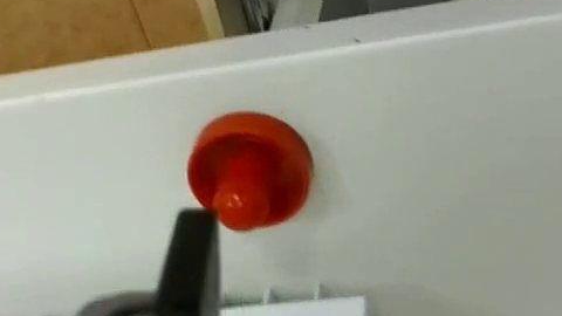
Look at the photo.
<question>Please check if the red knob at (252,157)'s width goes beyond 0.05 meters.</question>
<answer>Yes.</answer>
